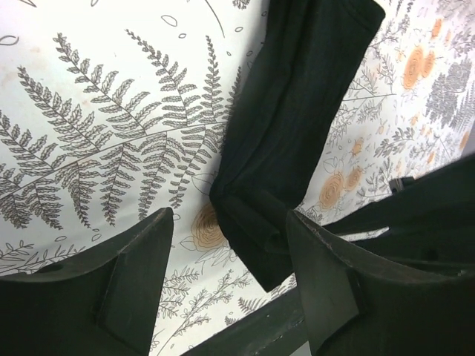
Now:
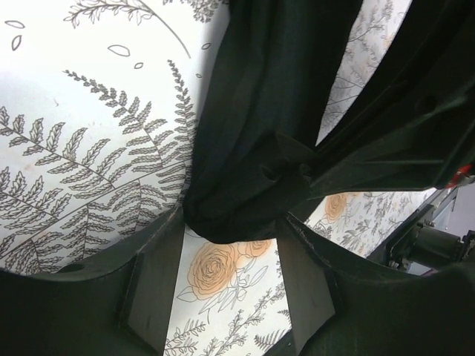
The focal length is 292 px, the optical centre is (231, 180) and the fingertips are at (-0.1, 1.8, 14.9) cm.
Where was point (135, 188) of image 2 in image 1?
[162, 138]
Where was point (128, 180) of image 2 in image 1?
[158, 130]
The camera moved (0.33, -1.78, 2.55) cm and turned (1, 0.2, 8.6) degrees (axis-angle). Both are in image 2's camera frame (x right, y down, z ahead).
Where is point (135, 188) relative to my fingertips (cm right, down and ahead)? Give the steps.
In image 1: (162, 138)
Lens distortion: small
With the camera's turn undone = (162, 138) rotated by (-1, -0.2, -8.6) degrees = (156, 154)
Parallax in y = 154 − 188 = -34 px
Pixels from centre = 154 − 180 = -26 px
Depth = (focal length × move down − pixels from centre × move ahead) ÷ parallax = (292 × (-1.78) − (-26) × 2.55) ÷ (-34) = (-519.76 − (-66.3)) ÷ (-34) = -453.46 ÷ (-34) = 13.3 cm
Right of the camera = (x − centre x) × depth ÷ focal length = (135 − 231) × 13.3 ÷ 292 = -4.4 cm
Down from the camera = (y − centre y) × depth ÷ focal length = (188 − 180) × 13.3 ÷ 292 = 0.4 cm
From the fingertips = (right, down, depth) − fingertips = (-4.4, 0.4, 13.3) − (-0.1, 1.8, 14.9) = (-4.3, -1.4, -1.6) cm
Is that point where the fingertips would close? no
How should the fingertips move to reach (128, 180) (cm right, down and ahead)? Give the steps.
In image 1: (158, 130)
Lens distortion: small
With the camera's turn undone = (158, 130) rotated by (-1, -0.2, -8.6) degrees = (151, 147)
Parallax in y = 147 − 180 = -33 px
Pixels from centre = 147 − 180 = -33 px
Depth = (focal length × move down − pixels from centre × move ahead) ÷ parallax = (292 × (-1.78) − (-33) × 2.55) ÷ (-33) = (-519.76 − (-84.15)) ÷ (-33) = -435.61 ÷ (-33) = 13.2 cm
Right of the camera = (x − centre x) × depth ÷ focal length = (128 − 231) × 13.2 ÷ 292 = -4.7 cm
Down from the camera = (y − centre y) × depth ÷ focal length = (180 − 180) × 13.2 ÷ 292 = 0.0 cm
From the fingertips = (right, down, depth) − fingertips = (-4.7, 0.0, 13.2) − (-0.1, 1.8, 14.9) = (-4.6, -1.8, -1.7) cm
Is that point where the fingertips would close? no
